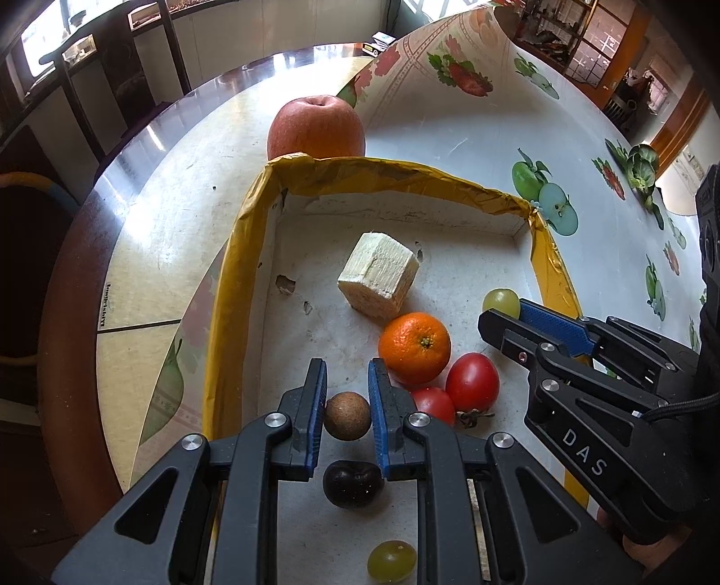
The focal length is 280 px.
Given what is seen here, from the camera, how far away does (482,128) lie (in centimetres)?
21.9

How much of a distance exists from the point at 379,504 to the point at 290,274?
0.13 m

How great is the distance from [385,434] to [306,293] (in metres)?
0.09

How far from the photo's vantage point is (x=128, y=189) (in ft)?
0.72

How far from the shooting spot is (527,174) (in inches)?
8.29

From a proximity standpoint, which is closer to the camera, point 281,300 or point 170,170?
point 281,300

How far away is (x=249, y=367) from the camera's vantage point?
0.383ft

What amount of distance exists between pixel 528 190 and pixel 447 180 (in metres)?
0.13

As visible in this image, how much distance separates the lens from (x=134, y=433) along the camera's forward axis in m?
0.14

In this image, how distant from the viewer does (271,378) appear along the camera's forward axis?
0.13 metres

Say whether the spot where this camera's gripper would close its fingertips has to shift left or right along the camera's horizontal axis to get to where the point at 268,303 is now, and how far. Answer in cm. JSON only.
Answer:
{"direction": "left", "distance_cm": 4.1}

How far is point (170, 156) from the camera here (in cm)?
24.0

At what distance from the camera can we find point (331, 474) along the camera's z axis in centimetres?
10.3

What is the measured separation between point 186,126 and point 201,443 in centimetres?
36.9

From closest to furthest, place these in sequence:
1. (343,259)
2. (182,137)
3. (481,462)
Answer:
(481,462) → (343,259) → (182,137)

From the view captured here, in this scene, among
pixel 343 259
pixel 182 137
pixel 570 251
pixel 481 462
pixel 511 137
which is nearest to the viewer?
pixel 481 462

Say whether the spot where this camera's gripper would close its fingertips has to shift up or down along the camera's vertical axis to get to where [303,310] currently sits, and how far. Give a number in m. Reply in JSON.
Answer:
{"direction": "up", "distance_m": 0.027}

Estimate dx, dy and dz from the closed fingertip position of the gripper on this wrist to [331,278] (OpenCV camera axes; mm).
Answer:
(-8, -44, 23)

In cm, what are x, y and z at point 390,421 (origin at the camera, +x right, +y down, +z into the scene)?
(1.3, 3.9, 7.9)

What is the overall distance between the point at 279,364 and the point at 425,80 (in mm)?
296

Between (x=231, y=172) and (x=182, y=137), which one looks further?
(x=182, y=137)

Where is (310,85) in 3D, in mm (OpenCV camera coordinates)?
(-52, -304, 315)

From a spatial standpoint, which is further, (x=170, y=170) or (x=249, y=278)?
(x=170, y=170)

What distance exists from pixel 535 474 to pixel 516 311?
105 mm

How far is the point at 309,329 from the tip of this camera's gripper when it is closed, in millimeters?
28

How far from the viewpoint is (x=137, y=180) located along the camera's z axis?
225 millimetres

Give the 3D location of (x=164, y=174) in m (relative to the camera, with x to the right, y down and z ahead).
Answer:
(-0.195, -0.129, 0.228)
